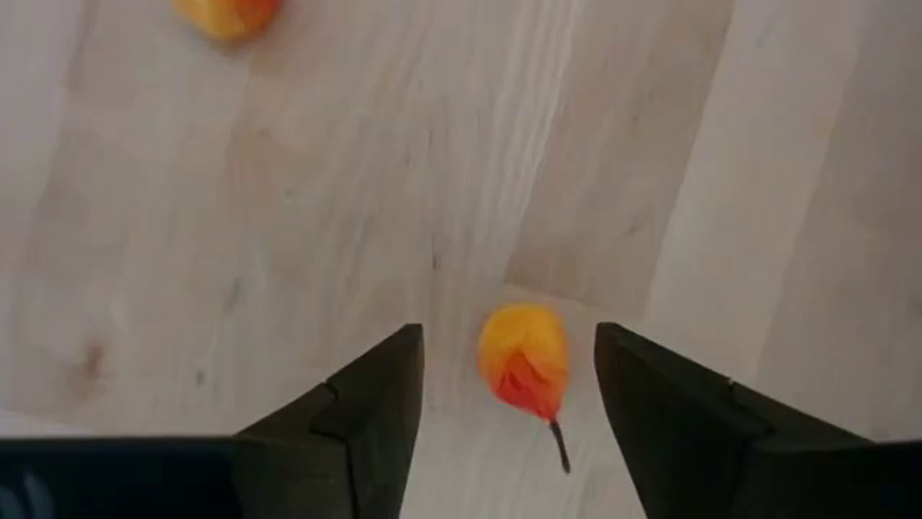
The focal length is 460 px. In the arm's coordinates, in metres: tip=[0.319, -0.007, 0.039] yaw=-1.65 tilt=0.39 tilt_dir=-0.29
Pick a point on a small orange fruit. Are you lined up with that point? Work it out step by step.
Small orange fruit: at (525, 358)
Spot straight below the gripper: (493, 327)
Error right in the picture ≈ 0.008 m
Error up in the picture ≈ -0.007 m
Picture right, in the arm's axes = (cos(yaw), sin(yaw)) = (cos(-1.65), sin(-1.65)) = (-0.079, -0.997)
Picture up, in the arm's axes = (-sin(yaw), cos(yaw)) = (0.997, -0.079)
Move = error right × picture right + error up × picture up = 0.008 × (-0.079, -0.997) + (-0.007) × (0.997, -0.079) = (-0.008, -0.007) m
Target = tip + move = (0.319, -0.007) + (-0.008, -0.007) = (0.311, -0.014) m
Distance to move = √((-0.008)² + (-0.007)²) = 0.011 m
Lined up (within 0.02 m)? 0.011 < 0.02, so yes
